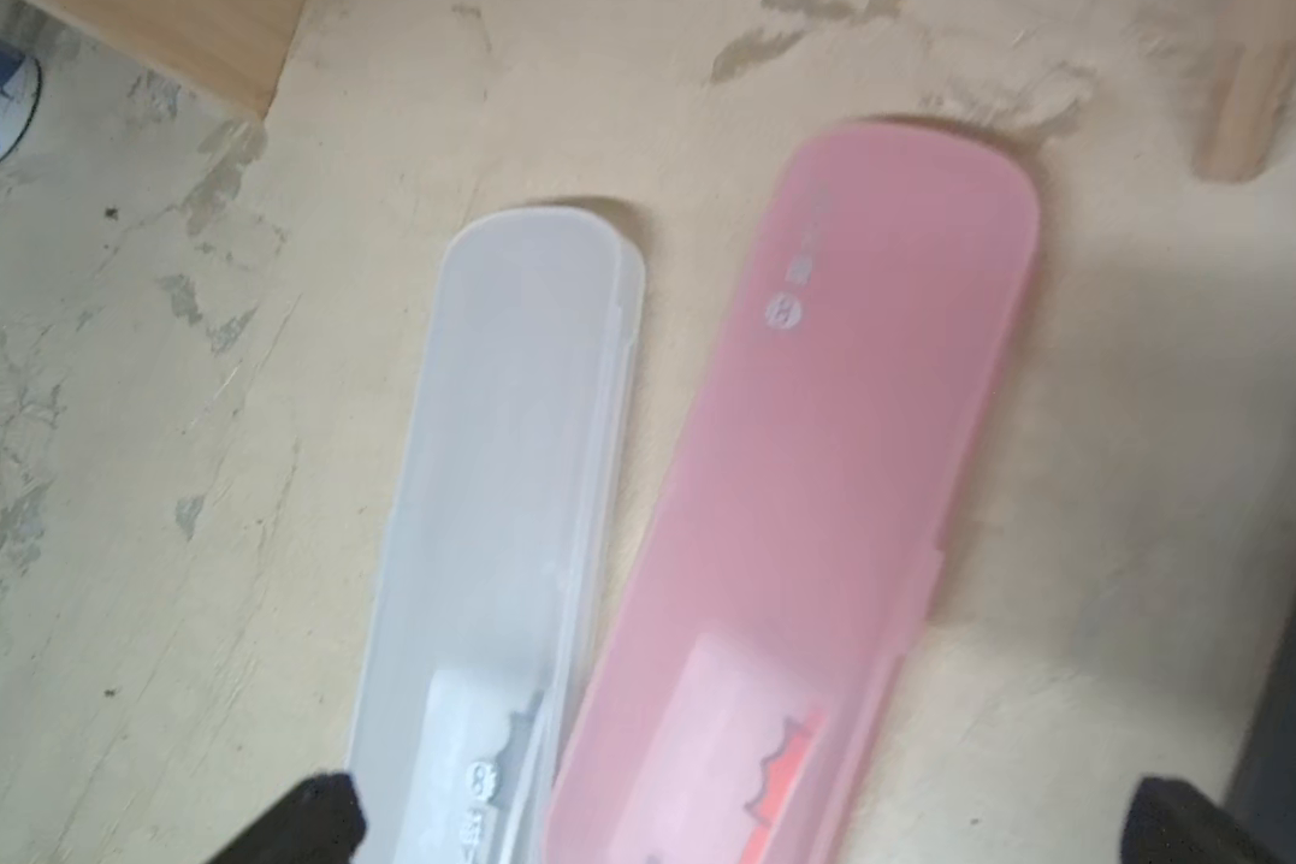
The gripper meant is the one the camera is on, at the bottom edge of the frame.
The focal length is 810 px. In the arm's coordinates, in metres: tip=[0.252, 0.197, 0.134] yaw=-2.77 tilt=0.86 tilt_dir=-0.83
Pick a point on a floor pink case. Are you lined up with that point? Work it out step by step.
Floor pink case: at (824, 554)
Spot straight below the gripper: (932, 743)
Gap right in the image: about -0.025 m
Gap up in the image: about 0.044 m
Image right, in the arm's axes = (cos(yaw), sin(yaw)) = (cos(-2.77), sin(-2.77)) = (-0.932, -0.363)
Image up, in the arm's axes = (-sin(yaw), cos(yaw)) = (0.363, -0.932)
Move = gap right * image right + gap up * image up = -0.025 * (-0.932, -0.363) + 0.044 * (0.363, -0.932) = (0.039, -0.032) m
Goal = tip + move = (0.252, 0.197) + (0.039, -0.032) = (0.291, 0.165) m
Length of the move = sqrt(0.039^2 + (-0.032)^2) = 0.050 m
Lined up (within 0.02 m)? 0.050 >= 0.02, so no
